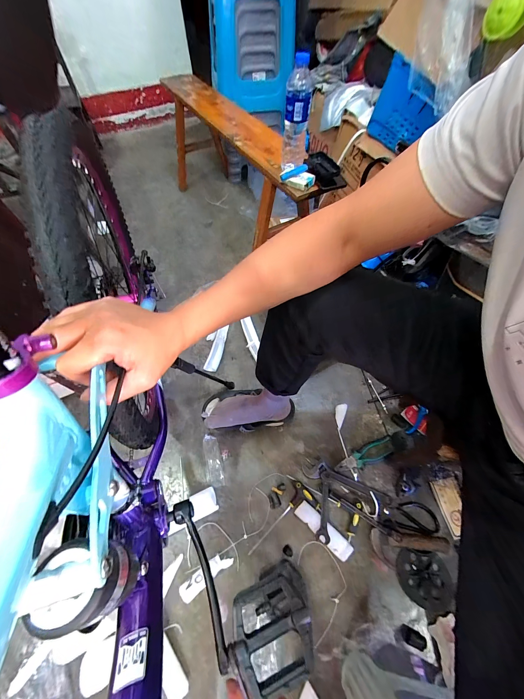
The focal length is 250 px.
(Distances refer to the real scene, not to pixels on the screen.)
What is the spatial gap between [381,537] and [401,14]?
1.43 metres

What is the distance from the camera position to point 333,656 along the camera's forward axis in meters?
0.52

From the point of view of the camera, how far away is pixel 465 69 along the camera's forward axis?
1.923 feet

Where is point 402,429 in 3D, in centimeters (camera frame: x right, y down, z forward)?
(42.2, 24.2, 76.0)

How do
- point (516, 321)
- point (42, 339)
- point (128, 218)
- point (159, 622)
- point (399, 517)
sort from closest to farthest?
point (42, 339)
point (516, 321)
point (159, 622)
point (399, 517)
point (128, 218)

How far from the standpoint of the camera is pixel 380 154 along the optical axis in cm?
83.3

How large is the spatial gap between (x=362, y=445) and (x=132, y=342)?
0.71 m

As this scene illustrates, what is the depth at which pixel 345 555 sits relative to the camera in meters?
0.59

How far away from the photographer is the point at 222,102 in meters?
0.93

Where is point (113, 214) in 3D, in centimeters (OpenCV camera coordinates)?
(-39.1, -35.4, 66.1)

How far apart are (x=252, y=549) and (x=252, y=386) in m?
0.43

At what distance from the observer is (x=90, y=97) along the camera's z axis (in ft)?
4.62

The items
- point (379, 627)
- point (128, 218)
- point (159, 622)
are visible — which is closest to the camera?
point (159, 622)

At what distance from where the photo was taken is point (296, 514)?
25.46 inches

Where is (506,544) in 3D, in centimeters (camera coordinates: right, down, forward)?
(36.2, 29.0, 37.4)

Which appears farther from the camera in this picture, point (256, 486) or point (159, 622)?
point (256, 486)

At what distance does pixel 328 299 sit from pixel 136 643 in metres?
0.45

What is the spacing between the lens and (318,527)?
62.6cm

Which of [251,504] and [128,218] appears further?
[128,218]

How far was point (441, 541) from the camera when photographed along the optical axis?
1.963 feet

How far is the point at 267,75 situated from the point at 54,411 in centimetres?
168.9

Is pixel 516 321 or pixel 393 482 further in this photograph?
pixel 393 482

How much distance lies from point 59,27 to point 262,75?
3.330 feet
